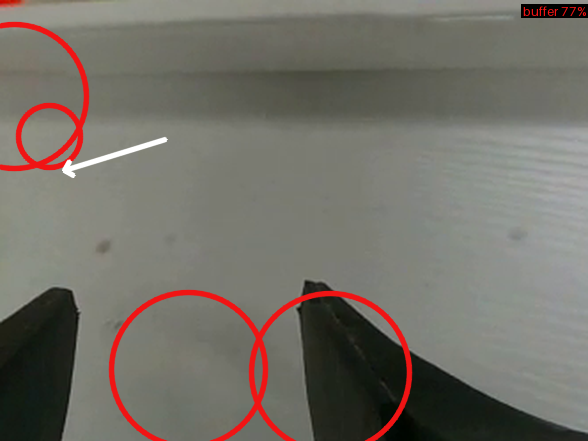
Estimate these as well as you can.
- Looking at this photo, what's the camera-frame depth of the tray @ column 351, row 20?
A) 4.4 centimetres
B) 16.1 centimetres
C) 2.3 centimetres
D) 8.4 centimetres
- B) 16.1 centimetres
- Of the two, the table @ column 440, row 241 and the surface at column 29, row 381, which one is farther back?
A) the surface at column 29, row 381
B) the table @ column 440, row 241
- B) the table @ column 440, row 241
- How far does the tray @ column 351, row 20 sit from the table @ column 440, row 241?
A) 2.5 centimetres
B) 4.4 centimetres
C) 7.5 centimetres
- C) 7.5 centimetres
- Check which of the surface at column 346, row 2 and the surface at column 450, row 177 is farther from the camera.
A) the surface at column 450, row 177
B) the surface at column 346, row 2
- A) the surface at column 450, row 177
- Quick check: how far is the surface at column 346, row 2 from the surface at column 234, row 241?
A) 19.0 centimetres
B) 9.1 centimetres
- B) 9.1 centimetres
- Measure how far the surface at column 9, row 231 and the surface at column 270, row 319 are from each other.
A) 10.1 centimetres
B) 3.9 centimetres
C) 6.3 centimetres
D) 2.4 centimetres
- A) 10.1 centimetres
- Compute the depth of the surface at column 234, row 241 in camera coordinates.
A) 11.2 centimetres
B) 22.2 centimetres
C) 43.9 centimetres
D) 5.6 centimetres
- B) 22.2 centimetres
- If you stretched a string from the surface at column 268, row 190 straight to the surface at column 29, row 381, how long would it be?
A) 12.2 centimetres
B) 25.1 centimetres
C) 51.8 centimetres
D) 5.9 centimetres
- A) 12.2 centimetres
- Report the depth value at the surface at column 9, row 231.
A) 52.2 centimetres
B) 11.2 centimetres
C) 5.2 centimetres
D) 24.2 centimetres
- D) 24.2 centimetres
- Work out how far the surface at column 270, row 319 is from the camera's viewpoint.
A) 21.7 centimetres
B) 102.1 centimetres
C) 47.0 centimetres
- A) 21.7 centimetres
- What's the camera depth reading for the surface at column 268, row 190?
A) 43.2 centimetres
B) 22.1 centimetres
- B) 22.1 centimetres
